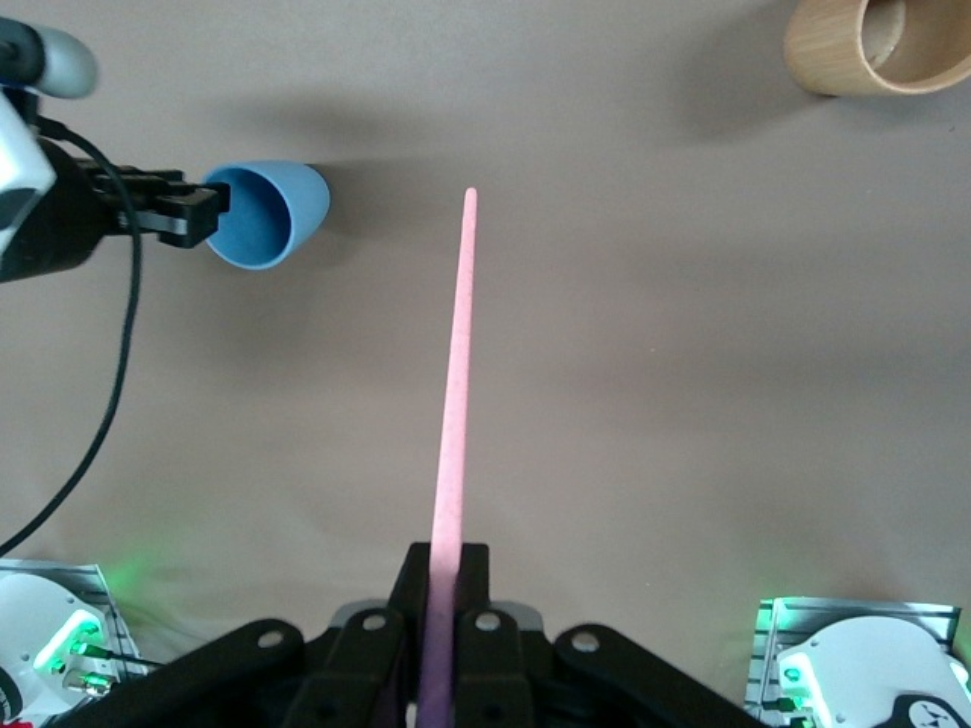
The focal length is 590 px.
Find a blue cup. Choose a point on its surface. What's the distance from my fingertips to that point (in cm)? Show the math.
Where the fingertips would meet: pixel (450, 580), depth ≈ 16.4 cm
Blue cup: pixel (248, 231), depth ≈ 48.8 cm
Ahead = object depth - fingertip depth = 48.8 - 16.4 = 32.4 cm
Right of the fingertips ≈ -19.1 cm
Down from the fingertips ≈ -17.3 cm
Total distance = √(ahead² + right² + down²) = √(32.4² + (-19.1)² + (-17.3)²) = 41.4 cm
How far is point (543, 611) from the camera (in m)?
0.685
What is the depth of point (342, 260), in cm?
54.6
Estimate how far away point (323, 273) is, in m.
0.554
